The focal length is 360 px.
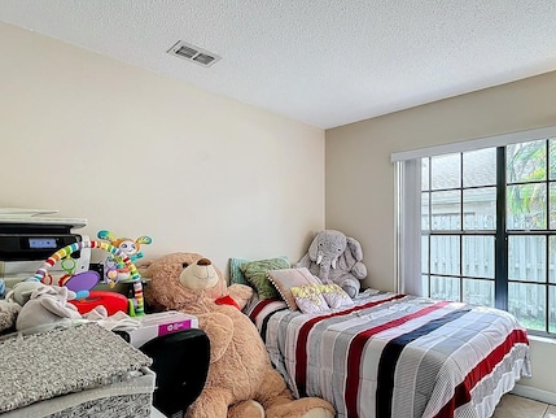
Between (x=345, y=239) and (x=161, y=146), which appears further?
(x=345, y=239)

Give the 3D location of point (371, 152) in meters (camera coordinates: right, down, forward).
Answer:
(0.95, -0.55, 3.52)

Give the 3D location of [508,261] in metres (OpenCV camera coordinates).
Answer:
(1.87, 0.42, 2.62)

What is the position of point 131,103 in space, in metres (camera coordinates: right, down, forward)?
(-0.96, -0.70, 2.65)

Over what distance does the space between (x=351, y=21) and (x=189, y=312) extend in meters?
1.93

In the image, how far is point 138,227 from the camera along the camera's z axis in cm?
262

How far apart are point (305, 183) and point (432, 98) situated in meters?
1.46

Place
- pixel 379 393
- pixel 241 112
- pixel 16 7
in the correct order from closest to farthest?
pixel 379 393 < pixel 16 7 < pixel 241 112

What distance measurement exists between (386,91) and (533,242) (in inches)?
65.4

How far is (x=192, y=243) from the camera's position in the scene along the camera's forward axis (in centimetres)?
288

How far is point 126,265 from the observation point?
87.0 inches

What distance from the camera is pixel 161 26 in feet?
7.22

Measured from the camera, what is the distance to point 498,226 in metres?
2.69

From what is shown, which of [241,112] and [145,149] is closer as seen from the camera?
[145,149]

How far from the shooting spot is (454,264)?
2965 mm

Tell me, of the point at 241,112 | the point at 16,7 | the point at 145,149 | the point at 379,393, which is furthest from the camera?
the point at 241,112

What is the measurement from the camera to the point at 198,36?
7.47 ft

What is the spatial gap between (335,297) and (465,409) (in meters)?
1.34

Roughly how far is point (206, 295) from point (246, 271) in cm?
70

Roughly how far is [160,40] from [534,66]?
2.46 meters

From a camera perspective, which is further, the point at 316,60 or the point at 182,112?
the point at 182,112

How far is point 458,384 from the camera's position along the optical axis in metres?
1.54

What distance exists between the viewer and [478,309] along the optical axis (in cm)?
243
